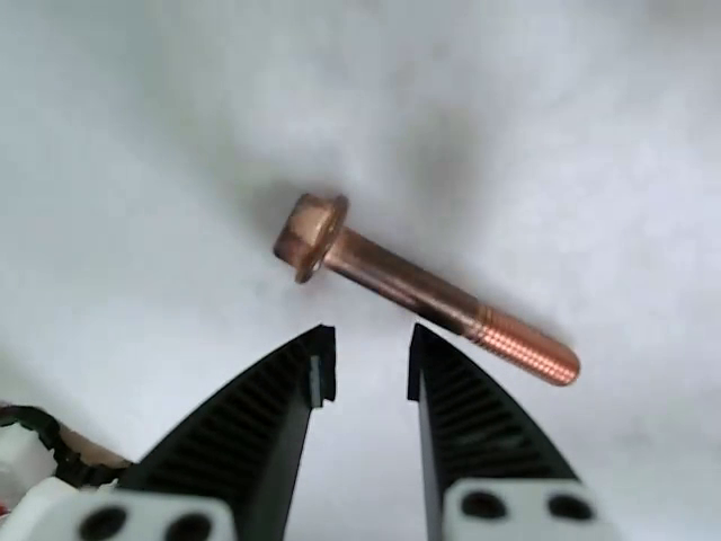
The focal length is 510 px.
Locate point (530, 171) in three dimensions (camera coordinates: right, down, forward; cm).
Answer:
(3.5, -2.0, 10.6)

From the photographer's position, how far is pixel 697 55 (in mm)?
88

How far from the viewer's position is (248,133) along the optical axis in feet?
0.376

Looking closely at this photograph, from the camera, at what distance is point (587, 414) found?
5.59 inches

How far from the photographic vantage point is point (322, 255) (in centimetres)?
11.7

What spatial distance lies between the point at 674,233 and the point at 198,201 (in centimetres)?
10.9

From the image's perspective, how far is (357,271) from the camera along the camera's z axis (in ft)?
0.392

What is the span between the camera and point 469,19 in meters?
0.093

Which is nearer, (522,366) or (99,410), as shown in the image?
(522,366)

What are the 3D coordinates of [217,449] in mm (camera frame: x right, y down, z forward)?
(-25, 32, 91)

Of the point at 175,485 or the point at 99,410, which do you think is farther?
the point at 99,410

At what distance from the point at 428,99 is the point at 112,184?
0.084 metres

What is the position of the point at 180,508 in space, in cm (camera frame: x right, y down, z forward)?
(-2.6, 3.5, 7.4)

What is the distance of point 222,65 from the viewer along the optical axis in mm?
107

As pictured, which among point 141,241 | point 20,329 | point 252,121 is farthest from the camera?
point 20,329

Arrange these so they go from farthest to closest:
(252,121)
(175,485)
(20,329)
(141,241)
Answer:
1. (20,329)
2. (141,241)
3. (252,121)
4. (175,485)

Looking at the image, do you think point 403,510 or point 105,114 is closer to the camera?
point 105,114

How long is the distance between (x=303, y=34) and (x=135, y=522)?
0.291 feet

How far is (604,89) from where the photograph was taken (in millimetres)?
94

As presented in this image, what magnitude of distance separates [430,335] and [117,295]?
0.316 ft

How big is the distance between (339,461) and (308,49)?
0.139 metres

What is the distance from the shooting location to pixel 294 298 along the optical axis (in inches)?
5.55
